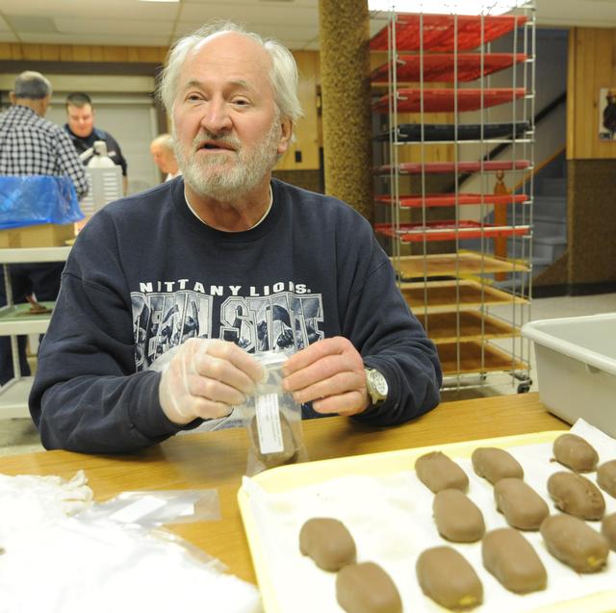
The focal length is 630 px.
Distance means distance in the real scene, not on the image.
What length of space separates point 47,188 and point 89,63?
11.0ft

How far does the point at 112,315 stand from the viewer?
1092 mm

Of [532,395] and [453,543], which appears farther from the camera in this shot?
[532,395]

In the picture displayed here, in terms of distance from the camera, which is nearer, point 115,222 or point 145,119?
point 115,222

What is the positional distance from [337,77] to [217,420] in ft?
5.35

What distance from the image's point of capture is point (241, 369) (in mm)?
766

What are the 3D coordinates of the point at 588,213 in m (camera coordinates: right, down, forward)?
(2.57, -0.85, 5.79)

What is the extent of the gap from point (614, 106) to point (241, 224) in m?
5.57

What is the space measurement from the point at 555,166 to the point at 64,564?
7.25 meters

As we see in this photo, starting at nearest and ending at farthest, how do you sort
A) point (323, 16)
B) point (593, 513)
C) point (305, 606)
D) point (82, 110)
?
point (305, 606), point (593, 513), point (323, 16), point (82, 110)

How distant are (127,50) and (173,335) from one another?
504 cm

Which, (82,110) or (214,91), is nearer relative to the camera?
(214,91)

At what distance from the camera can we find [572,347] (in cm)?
89

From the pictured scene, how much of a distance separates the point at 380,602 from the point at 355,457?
279 mm

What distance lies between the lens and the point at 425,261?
9.25 feet

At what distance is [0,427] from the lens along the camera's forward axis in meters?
3.06

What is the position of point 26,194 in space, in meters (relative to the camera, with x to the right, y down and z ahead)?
(-1.13, -0.45, 2.54)

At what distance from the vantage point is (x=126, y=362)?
3.67 ft

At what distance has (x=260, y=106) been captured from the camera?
119 cm

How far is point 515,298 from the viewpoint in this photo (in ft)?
9.14

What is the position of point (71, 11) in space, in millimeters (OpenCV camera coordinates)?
(-1624, -2031, 4344)

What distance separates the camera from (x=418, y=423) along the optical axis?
99 centimetres

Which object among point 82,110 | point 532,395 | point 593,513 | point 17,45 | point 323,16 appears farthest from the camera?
point 17,45
